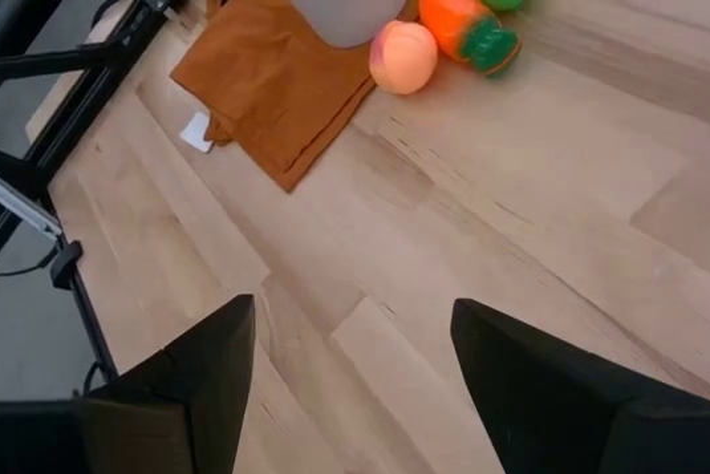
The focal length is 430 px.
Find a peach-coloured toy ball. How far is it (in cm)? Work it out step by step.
Location: (405, 51)
Endpoints: (370, 53), (436, 62)
Size in the image = √((436 − 370)² + (62 − 53)²) = 67 px
True size ≈ 4.9 cm
Depth = focal length × true size / size in the image = 430 × 4.9 / 67 = 31.4 cm
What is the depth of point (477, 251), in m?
0.281
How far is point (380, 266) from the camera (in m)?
0.315
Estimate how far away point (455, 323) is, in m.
0.108
